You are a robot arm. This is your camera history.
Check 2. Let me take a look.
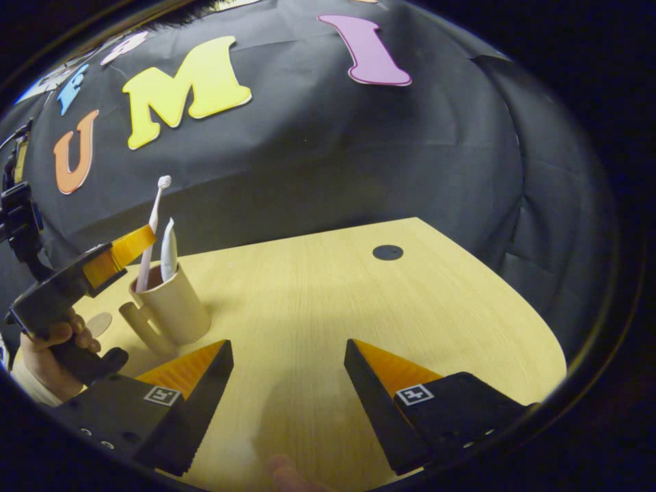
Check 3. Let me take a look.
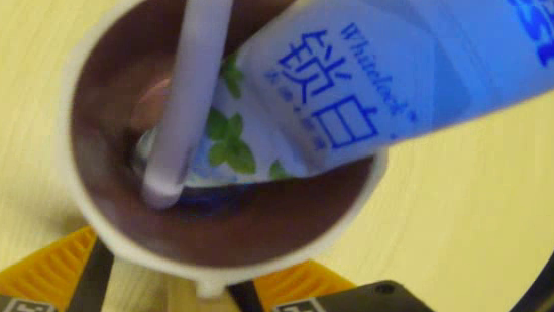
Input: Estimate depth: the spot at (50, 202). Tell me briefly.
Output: Roughly 14.9 cm.
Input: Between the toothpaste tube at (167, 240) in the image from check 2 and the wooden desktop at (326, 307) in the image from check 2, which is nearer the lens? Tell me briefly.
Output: I'd say the toothpaste tube.
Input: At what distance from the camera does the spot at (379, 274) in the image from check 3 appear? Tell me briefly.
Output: Close to 23.5 cm.
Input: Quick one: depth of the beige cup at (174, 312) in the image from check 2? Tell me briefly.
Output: The camera is 19.9 cm from the beige cup at (174, 312) in the image from check 2.
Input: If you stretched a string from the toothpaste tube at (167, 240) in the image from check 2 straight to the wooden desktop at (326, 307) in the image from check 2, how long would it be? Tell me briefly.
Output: That's roughly 21.6 cm.
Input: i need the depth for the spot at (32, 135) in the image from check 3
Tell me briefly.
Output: That's 14.2 cm.
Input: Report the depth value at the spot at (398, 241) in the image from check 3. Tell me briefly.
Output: Roughly 23.8 cm from the viewpoint.
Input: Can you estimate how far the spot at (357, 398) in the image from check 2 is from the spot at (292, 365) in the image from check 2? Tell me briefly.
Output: Somewhere around 8.0 cm.
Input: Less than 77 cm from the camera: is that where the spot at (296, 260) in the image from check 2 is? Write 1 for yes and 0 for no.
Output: 1
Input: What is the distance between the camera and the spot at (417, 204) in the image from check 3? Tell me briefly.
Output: Around 24.4 cm.
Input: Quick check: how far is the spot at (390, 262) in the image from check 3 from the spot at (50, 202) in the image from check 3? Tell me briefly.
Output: About 24.3 cm.
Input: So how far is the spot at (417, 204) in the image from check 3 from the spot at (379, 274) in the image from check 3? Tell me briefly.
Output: Looks like 6.5 cm.
